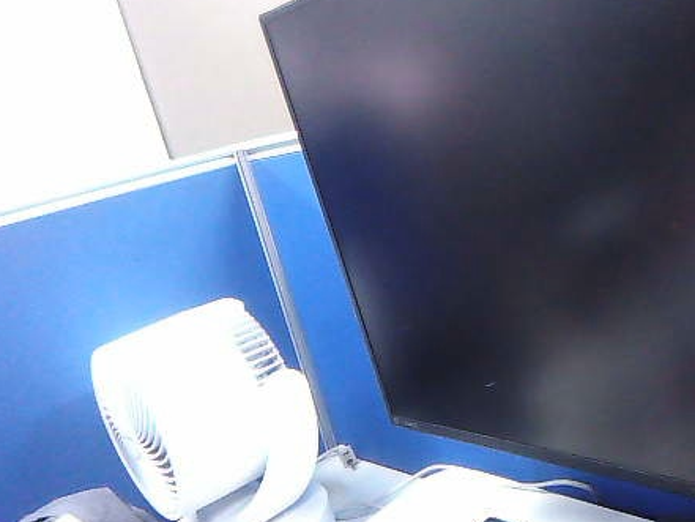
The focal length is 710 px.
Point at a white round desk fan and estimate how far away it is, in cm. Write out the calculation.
Pixel: (210, 420)
Opposite edges: (143, 492), (308, 391)
Span in the image = √((308 − 143)² + (492 − 391)²) = 193 px
Actual span ≈ 20.7 cm
Distance from the camera = focal length × actual span ÷ span in the image = 710 × 20.7 ÷ 193 = 76.2 cm
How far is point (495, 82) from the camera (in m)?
0.425
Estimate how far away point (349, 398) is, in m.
0.980
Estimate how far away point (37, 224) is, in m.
0.791
